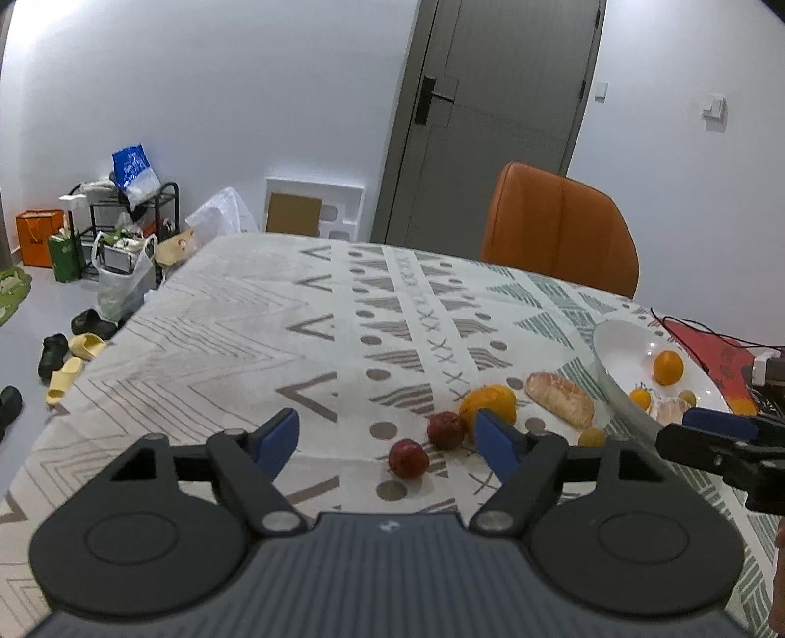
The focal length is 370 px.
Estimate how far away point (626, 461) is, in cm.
7.7
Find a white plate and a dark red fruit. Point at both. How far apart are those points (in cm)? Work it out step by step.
White plate: pixel (628, 348), depth ≈ 37.1 cm
Dark red fruit: pixel (407, 459), depth ≈ 20.3 cm
Offset in the image plane ≈ 28.2 cm
Depth offset = 37.1 - 20.3 = 16.8 cm
Distance = √(offset in the image plane² + depth offset²) = √(28.2² + 16.8²) = 32.8 cm
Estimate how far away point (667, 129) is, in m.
0.88
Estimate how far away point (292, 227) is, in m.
1.62
